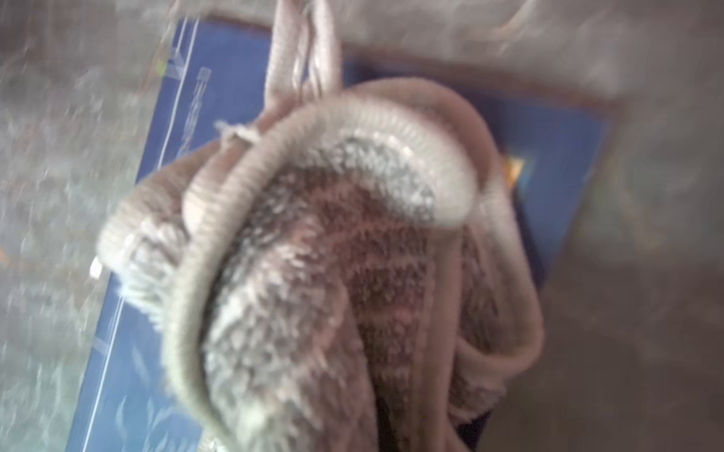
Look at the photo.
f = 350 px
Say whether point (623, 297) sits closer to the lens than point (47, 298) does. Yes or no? Yes.
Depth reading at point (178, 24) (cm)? The camera sees point (178, 24) at a depth of 11.5 centimetres.
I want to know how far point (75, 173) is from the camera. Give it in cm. Looking through the camera, point (75, 173) is about 14.2 centimetres away.
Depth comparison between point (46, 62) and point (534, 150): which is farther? Depth comparison of point (46, 62) and point (534, 150): the farther is point (46, 62).
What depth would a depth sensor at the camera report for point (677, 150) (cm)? The camera's distance to point (677, 150) comes out to 9.0 centimetres.
